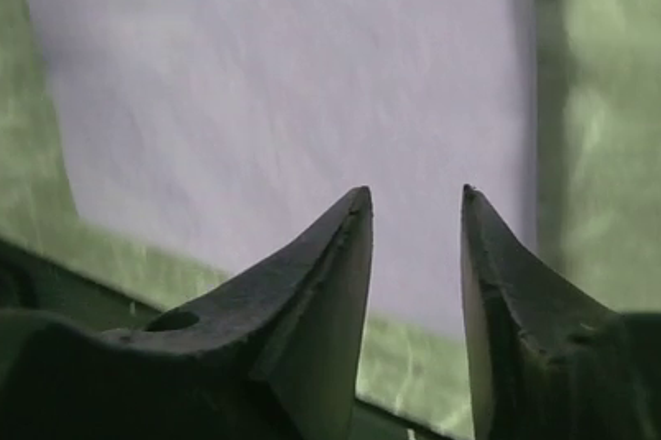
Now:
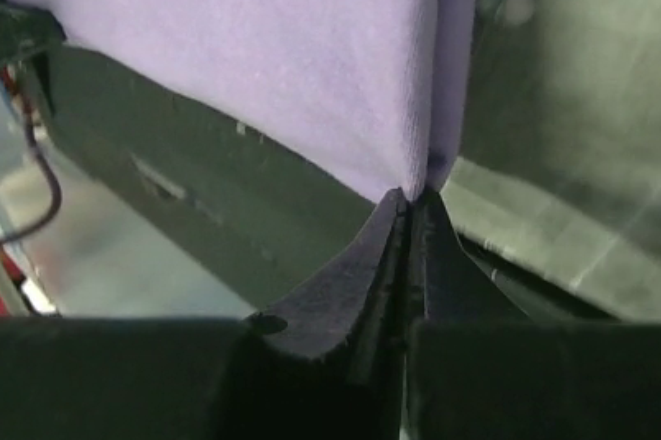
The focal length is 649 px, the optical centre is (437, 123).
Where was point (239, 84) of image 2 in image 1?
hidden
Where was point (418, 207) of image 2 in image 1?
on the gripper
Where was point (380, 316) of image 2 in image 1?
on the gripper
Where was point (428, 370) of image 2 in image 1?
on the gripper
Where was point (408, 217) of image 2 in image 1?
on the gripper
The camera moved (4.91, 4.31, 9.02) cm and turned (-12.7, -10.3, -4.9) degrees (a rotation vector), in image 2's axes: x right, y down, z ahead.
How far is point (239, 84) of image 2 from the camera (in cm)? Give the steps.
In image 1: hidden, so can't triangulate
Estimated depth ~ 20.0 cm
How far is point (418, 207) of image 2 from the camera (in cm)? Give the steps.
In image 1: it moves with the camera, so can't triangulate
Estimated depth ~ 12.9 cm
